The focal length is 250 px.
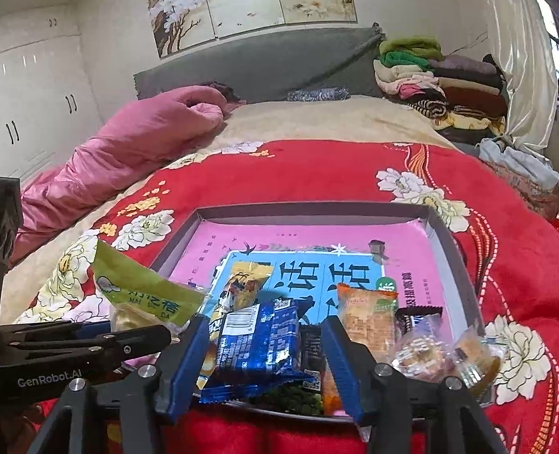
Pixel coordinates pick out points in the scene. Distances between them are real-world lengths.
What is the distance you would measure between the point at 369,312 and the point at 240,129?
90.4 cm

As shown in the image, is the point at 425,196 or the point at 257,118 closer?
the point at 425,196

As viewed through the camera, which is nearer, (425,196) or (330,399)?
(330,399)

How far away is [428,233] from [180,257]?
0.941 ft

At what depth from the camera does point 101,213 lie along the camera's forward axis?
530mm

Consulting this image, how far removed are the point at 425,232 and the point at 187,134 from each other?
2.599 ft

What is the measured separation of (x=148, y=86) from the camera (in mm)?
1842

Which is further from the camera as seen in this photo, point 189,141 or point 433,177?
point 189,141

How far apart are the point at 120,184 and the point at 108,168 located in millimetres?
63

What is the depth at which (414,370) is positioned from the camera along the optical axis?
9.9 centimetres

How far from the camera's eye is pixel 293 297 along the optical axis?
0.708ft

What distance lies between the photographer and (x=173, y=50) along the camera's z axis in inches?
70.61

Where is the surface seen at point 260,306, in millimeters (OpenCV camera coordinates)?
(-12, 50, 154)

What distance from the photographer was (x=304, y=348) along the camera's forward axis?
0.152 metres

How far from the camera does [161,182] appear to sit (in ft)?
1.650

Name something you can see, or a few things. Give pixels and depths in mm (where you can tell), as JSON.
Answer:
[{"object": "pink quilt", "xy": [126, 150], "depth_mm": 616}, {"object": "blue foil pack", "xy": [257, 343], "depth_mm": 129}, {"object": "orange pack", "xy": [366, 317], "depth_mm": 161}, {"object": "green pack", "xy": [139, 294], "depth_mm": 138}, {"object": "yellow pack", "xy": [245, 281]}]

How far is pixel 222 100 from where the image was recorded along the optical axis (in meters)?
1.310

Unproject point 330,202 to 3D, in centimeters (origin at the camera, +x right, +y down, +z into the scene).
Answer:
(5.9, -3.0, 29.0)
